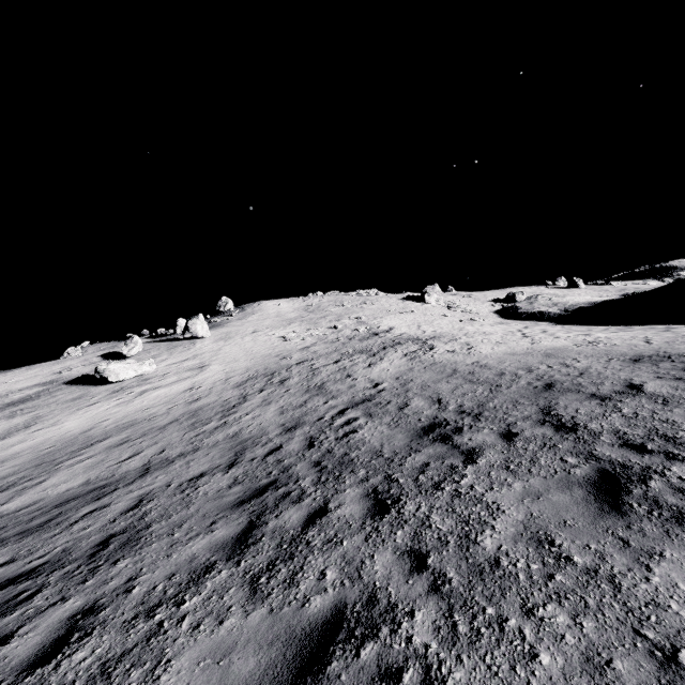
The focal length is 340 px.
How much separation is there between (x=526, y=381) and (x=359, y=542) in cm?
861

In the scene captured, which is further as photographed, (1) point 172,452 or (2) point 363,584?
(1) point 172,452

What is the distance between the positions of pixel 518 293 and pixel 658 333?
125ft

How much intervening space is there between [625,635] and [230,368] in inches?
913

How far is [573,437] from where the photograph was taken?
6.23m

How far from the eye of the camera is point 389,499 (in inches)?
214

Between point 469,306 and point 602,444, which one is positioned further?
point 469,306

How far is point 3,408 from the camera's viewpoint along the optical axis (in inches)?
828

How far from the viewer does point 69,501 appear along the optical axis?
8.91 metres

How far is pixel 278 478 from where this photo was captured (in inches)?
291

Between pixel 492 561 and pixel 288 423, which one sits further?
pixel 288 423

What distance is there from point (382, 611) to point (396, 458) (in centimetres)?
377

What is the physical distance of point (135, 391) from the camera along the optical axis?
21219 millimetres

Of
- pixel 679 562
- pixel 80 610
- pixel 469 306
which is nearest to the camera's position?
pixel 679 562

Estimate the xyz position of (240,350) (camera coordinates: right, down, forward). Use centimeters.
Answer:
(-881, 69, 2953)

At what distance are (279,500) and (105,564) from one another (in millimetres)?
2799

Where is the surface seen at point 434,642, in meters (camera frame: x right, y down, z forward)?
(0.77, 2.51, 2.86)

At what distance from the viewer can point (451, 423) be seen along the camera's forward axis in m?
8.48

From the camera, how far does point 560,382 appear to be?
9.93m

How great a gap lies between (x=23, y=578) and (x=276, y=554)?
14.8 ft

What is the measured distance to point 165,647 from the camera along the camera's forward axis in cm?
347

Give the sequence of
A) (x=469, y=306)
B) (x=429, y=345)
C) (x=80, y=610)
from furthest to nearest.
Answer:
(x=469, y=306) > (x=429, y=345) > (x=80, y=610)

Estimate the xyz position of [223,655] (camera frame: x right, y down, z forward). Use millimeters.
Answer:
(-1122, 2942, 3219)
